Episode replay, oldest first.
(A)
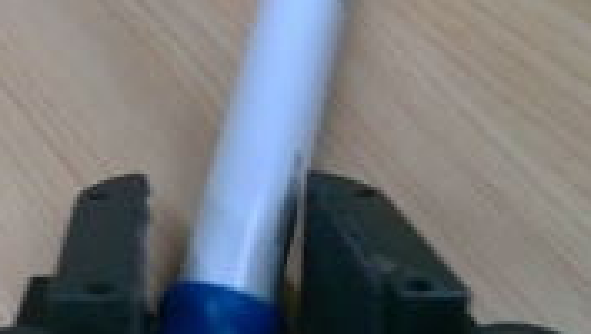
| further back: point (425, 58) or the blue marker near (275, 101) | point (425, 58) |
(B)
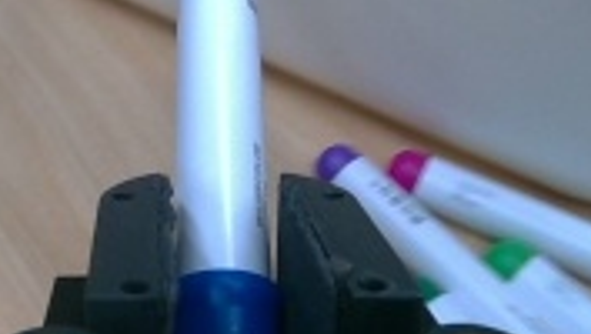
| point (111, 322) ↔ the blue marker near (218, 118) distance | 2 in |
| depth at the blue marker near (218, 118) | 5 in |
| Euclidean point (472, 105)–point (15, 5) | 6 in |
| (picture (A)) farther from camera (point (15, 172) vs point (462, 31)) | point (462, 31) |
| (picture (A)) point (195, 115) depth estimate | 5 in |
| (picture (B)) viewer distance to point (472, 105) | 9 in |
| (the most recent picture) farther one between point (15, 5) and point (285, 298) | point (15, 5) |
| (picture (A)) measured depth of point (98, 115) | 5 in |
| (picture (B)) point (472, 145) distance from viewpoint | 9 in |
